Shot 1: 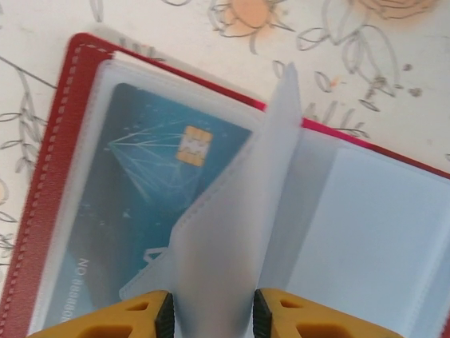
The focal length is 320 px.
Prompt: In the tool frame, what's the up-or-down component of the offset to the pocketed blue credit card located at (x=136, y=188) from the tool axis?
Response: Move 2.7 cm up.

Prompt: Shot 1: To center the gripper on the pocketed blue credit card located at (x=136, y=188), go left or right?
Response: Should be left.

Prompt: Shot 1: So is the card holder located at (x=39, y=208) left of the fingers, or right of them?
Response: Going by the photo, left.

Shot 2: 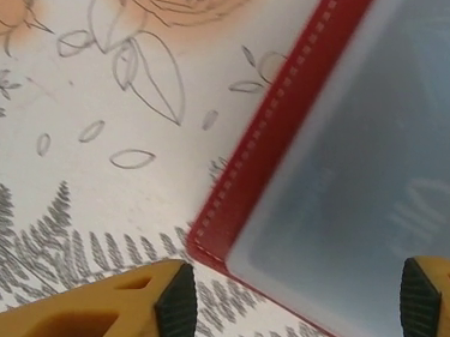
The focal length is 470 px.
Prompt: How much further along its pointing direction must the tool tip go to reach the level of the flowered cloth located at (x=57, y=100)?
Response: 4.8 cm or so.

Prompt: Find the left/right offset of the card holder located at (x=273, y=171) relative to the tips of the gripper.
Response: Maybe 0.6 cm to the left.

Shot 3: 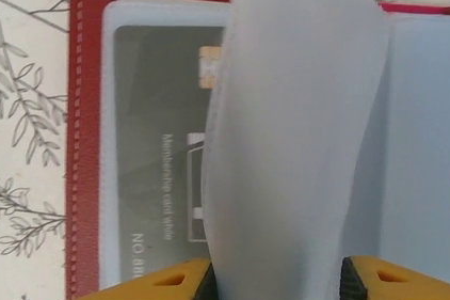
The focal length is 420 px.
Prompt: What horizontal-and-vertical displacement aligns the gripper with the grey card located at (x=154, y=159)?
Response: Approximately 3.7 cm to the left and 0.9 cm up.

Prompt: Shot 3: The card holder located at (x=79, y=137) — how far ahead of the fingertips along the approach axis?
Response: About 4.1 cm along the axis.

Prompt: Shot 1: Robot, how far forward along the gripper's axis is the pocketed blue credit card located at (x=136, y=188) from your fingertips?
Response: Close to 2.6 cm.

